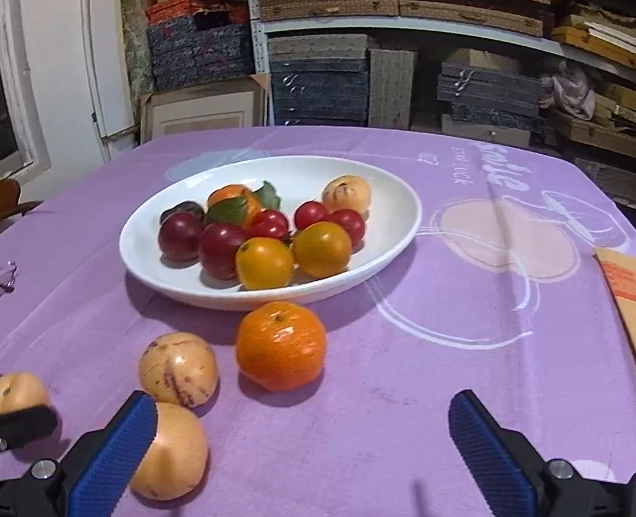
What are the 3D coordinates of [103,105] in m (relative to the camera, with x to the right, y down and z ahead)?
(-0.951, -0.725, 1.288)

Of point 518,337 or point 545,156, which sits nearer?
point 518,337

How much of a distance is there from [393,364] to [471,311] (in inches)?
3.03

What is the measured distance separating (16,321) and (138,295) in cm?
13.7

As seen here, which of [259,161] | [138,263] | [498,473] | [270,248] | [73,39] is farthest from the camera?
[73,39]

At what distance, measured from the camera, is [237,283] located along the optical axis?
0.824ft

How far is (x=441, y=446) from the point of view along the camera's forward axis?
0.149 m

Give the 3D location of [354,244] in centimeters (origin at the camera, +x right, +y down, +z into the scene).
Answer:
(2.8, -1.1, 27.3)

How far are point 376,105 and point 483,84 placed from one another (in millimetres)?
435

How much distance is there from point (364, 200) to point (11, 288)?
1.251ft

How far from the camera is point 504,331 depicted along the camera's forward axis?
211 mm

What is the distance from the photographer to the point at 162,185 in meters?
0.475

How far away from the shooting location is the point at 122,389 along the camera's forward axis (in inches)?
7.12

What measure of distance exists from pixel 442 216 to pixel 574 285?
0.151 m

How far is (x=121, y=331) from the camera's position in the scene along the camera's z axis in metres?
0.224

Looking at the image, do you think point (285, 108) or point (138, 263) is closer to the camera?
point (138, 263)

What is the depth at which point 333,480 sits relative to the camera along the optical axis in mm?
138

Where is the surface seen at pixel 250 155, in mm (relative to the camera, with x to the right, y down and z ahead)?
(-108, -170, 554)

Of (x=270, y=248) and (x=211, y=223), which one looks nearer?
(x=270, y=248)

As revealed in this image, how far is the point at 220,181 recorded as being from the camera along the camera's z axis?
0.384m

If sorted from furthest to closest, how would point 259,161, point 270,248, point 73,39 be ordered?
point 73,39 > point 259,161 > point 270,248

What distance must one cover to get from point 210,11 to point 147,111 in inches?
23.59

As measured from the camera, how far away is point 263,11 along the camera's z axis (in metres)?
1.157
